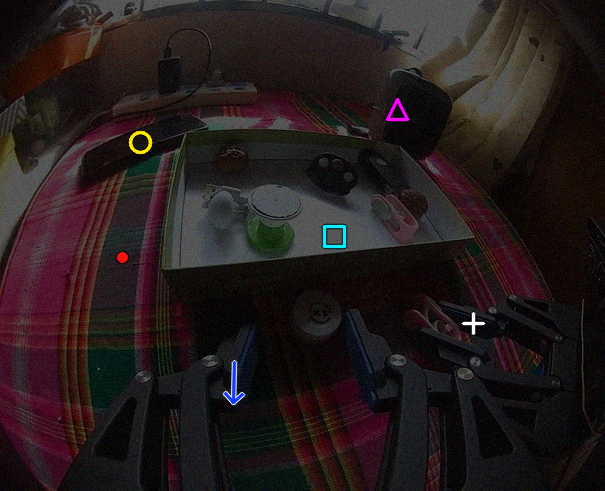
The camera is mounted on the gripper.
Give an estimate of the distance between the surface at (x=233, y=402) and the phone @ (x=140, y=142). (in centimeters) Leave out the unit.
27.3

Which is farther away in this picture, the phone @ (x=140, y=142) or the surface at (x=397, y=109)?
surface at (x=397, y=109)

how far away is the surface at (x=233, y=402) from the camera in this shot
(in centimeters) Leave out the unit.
6.4

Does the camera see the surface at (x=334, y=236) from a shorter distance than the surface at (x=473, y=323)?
No

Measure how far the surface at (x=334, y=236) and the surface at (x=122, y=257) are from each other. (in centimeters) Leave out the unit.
16.0

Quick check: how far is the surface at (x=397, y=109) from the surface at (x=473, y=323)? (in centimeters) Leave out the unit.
27.9

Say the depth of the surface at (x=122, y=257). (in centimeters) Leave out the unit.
12.8

